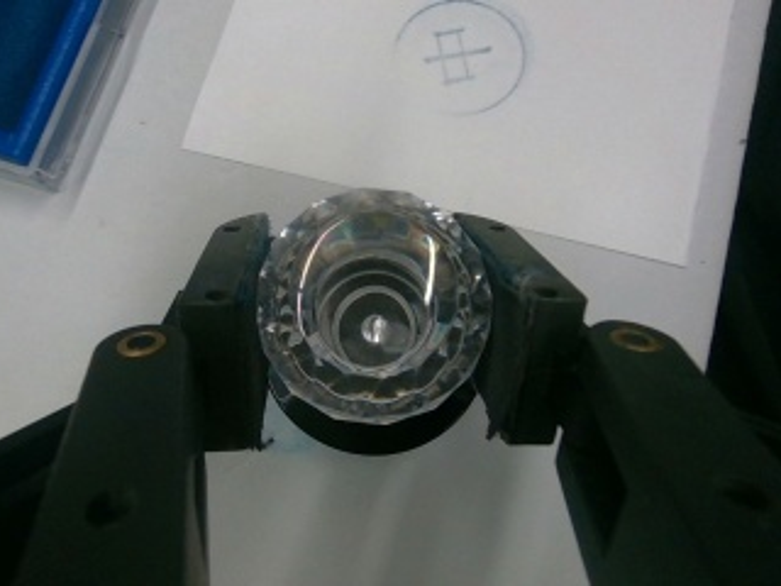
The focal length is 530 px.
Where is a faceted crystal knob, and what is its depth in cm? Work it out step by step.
Pixel: (372, 313)
Endpoints: (374, 191), (374, 423)
Span in the image = 423 - 191 = 232 px
Physical span ≈ 4.2 cm
Distance = focal length * physical span / span in the image = 530 * 4.2 / 232 = 9.6 cm
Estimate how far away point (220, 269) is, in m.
0.091
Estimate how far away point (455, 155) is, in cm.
15.2
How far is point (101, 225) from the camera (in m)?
0.157
